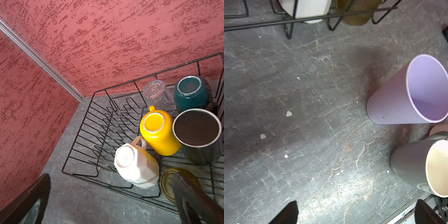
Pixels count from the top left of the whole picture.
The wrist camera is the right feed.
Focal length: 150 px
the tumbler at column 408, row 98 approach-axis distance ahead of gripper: 10.9cm.
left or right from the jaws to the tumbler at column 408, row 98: Right.
